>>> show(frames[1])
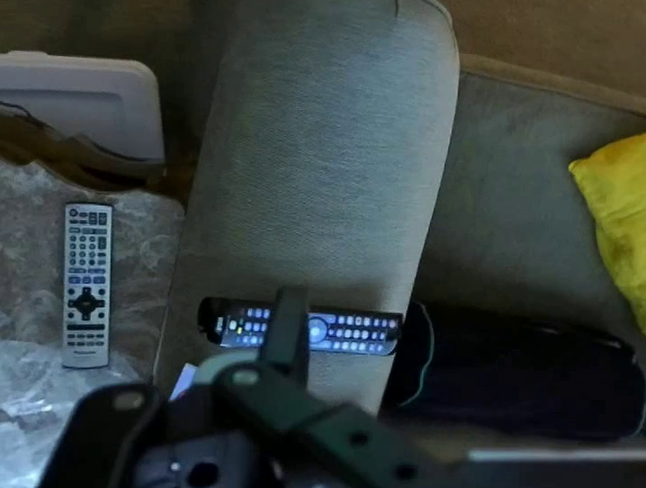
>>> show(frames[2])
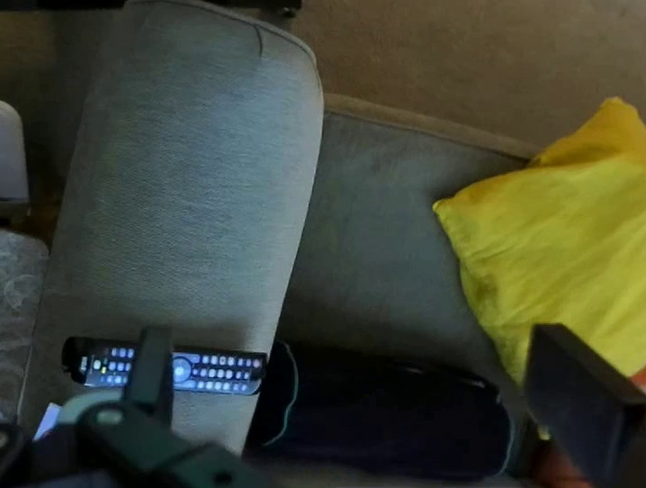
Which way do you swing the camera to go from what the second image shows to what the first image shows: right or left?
left
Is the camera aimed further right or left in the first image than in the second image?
left
